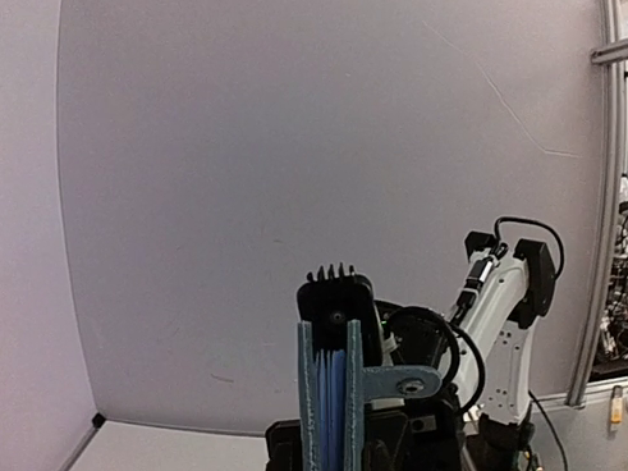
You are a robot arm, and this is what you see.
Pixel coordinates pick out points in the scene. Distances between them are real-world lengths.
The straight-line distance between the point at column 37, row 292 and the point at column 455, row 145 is 78.0 cm.
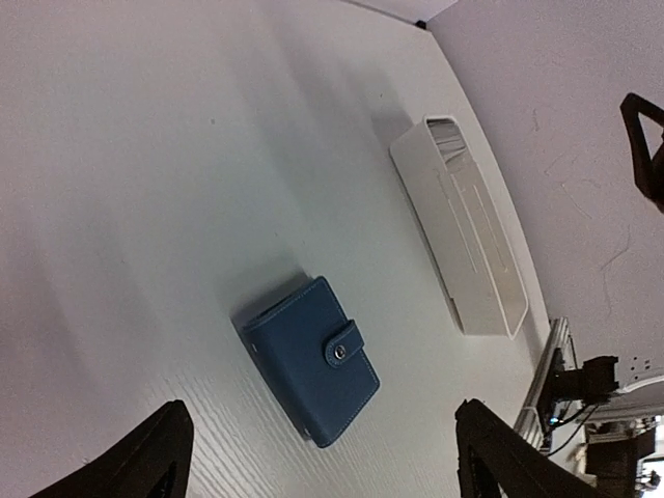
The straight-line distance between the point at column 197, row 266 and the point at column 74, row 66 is 17.0 cm.
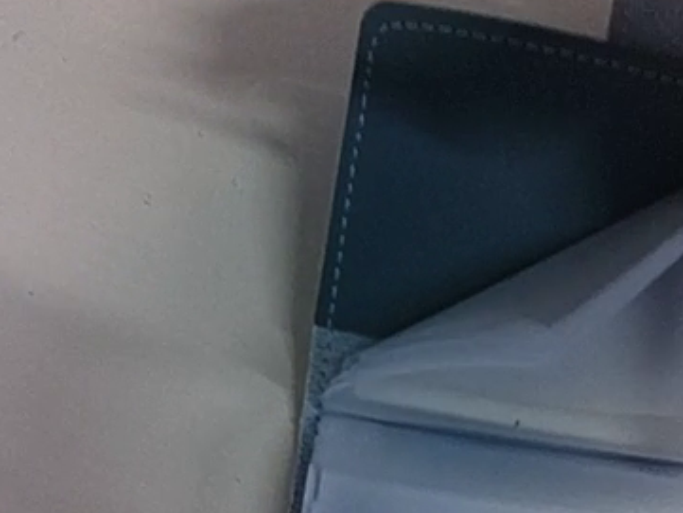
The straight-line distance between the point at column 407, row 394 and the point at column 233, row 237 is 5.0 cm.
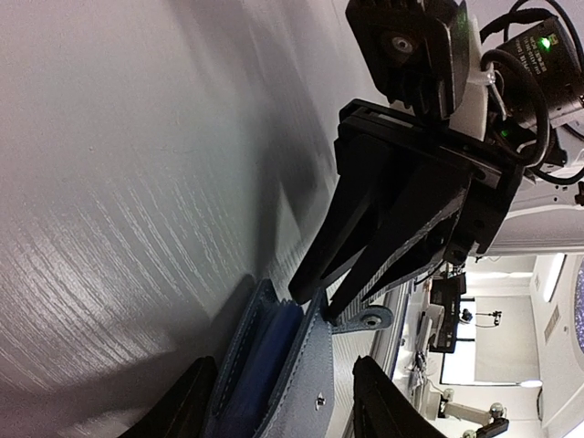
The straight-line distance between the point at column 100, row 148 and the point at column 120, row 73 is 2.2 cm.
